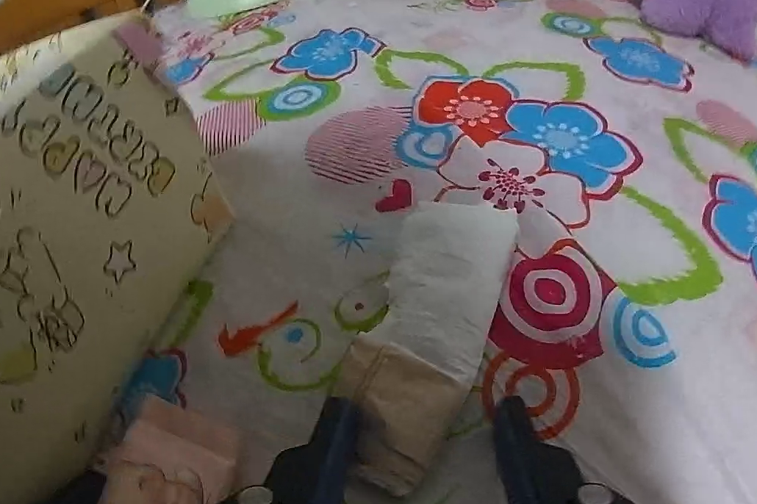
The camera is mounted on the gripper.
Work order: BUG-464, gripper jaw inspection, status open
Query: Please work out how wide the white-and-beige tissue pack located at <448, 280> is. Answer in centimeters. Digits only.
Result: 3
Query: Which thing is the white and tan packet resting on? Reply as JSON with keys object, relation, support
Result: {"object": "white and tan packet", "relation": "on", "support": "floral fabric"}
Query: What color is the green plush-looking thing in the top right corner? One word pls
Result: Purple
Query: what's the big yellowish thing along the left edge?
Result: A "Happy Birthday" bag or box
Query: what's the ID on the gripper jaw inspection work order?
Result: The work order ID is BUG-464.
